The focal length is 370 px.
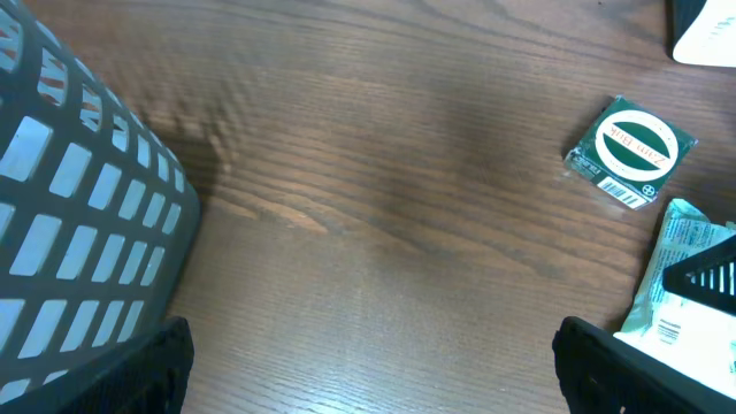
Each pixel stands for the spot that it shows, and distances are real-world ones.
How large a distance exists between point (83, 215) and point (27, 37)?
79mm

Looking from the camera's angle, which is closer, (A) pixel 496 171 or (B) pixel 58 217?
(B) pixel 58 217

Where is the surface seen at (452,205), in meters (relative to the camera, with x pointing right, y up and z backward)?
(0.065, 0.003, -0.299)

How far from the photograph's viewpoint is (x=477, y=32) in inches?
13.59

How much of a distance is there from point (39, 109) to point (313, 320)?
20.4 centimetres

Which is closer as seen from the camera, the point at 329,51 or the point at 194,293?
the point at 194,293

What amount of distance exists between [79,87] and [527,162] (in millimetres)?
295

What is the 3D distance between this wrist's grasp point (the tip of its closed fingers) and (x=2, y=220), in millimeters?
151

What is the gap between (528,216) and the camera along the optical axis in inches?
11.47

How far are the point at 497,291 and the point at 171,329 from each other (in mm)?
237

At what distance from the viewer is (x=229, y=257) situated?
30.3 centimetres

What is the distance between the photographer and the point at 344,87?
340 mm

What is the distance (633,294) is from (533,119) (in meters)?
0.155

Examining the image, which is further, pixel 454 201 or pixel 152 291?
pixel 454 201

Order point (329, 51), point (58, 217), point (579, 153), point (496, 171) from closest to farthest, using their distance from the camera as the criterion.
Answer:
point (58, 217) → point (579, 153) → point (496, 171) → point (329, 51)

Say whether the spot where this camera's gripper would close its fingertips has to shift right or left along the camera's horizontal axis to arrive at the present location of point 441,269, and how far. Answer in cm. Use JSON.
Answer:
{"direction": "right", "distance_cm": 5.5}

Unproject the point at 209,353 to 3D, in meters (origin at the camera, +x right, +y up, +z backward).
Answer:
(-0.122, -0.110, -0.282)

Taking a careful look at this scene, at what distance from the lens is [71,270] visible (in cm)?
18.0

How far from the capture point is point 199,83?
35.7cm

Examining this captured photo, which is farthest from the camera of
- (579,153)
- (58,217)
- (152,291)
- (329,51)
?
(329,51)

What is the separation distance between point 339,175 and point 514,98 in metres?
0.165

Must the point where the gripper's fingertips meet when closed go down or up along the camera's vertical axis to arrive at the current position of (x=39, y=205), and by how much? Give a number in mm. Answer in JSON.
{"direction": "up", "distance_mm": 35}

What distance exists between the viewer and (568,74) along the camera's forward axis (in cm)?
32.4

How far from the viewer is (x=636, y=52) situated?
0.325 m

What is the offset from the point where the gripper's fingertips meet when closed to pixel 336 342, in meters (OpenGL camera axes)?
(-0.024, -0.065, -0.182)

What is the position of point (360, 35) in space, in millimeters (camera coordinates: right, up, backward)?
(-10, 166, -356)

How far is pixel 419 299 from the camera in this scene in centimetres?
28.0
